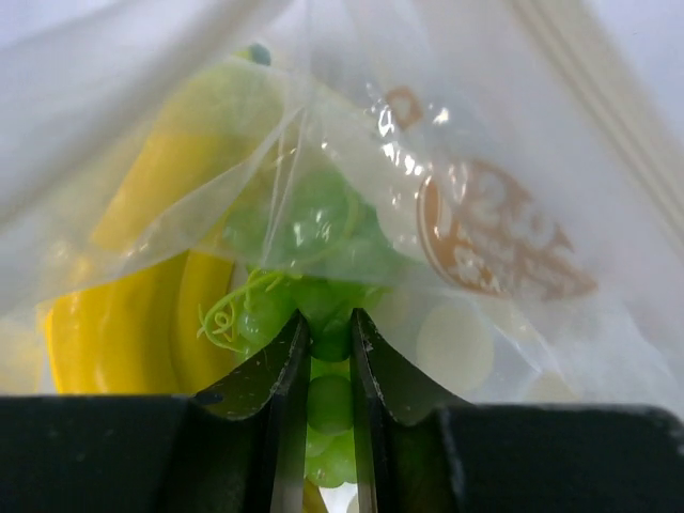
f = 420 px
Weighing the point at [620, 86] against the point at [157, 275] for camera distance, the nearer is the point at [620, 86].
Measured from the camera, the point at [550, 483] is 30 mm away.
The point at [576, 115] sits 134 mm from the camera.
